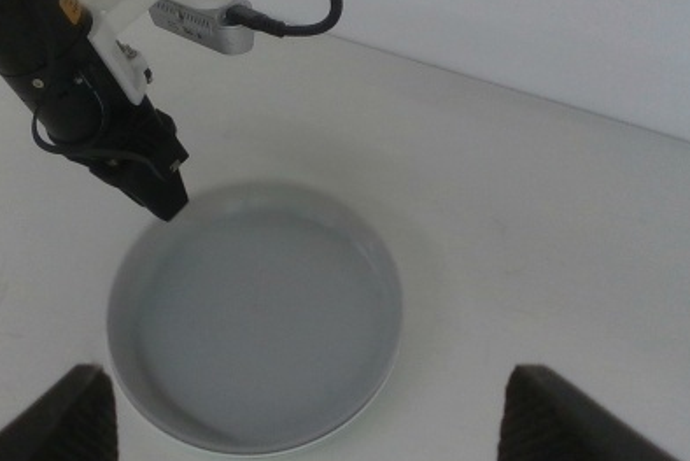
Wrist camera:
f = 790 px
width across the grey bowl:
18.8 cm
